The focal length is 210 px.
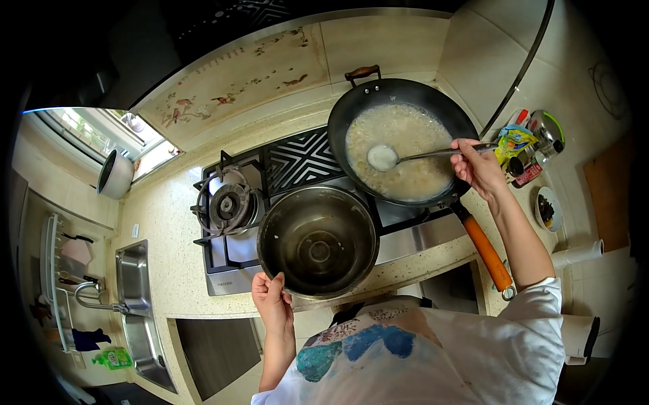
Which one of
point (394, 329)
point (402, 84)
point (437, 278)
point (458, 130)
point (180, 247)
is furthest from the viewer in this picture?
point (437, 278)

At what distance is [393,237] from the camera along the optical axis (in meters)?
1.997

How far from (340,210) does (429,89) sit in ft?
1.256

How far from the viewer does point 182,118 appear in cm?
50.0

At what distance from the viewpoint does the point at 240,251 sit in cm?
54.8

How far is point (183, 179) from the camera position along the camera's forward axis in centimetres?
66.8

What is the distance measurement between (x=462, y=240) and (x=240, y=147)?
0.756 metres

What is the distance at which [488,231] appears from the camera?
0.462 metres

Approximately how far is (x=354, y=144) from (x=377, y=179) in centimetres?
10.3

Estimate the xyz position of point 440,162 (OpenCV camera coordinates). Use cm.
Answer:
(25.7, -10.8, 41.8)

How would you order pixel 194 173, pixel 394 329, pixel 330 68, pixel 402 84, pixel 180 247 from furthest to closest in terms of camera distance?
pixel 194 173
pixel 180 247
pixel 330 68
pixel 402 84
pixel 394 329

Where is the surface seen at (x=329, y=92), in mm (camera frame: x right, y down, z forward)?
(8, -375, 595)

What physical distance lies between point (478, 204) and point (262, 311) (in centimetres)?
60.2

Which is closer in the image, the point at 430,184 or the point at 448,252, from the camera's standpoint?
the point at 430,184

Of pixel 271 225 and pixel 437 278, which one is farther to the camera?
pixel 437 278

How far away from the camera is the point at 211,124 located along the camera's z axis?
580mm

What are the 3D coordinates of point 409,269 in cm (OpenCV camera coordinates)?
(20.3, 14.9, 47.3)

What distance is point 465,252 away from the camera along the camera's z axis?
0.457 m

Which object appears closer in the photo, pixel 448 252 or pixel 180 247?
pixel 448 252

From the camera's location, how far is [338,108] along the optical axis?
0.424 metres

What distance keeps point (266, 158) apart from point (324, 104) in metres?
0.258

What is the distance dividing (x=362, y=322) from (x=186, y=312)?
574 millimetres

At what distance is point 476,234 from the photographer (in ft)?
0.937
